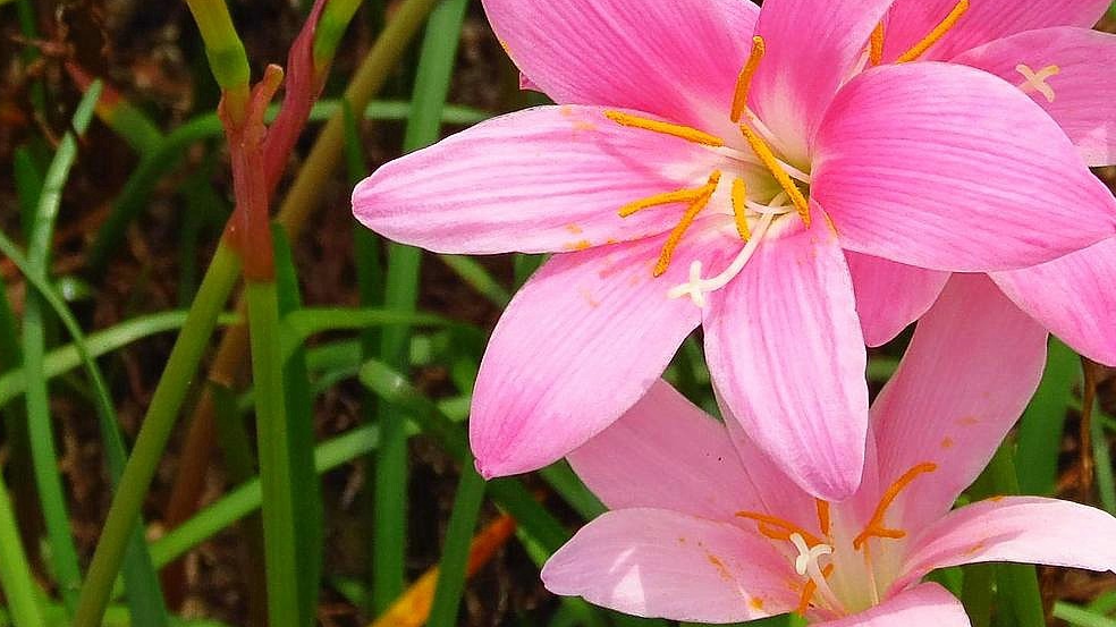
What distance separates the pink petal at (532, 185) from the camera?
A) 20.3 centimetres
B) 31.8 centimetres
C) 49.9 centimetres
B
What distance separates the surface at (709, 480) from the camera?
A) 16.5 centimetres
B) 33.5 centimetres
B
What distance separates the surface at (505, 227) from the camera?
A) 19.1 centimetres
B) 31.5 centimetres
B
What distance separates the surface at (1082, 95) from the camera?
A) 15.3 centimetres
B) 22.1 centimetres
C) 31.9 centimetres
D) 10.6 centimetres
C
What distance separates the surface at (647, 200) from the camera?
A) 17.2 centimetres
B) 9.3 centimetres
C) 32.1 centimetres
C
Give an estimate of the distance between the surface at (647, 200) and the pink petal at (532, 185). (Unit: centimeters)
1.1 centimetres
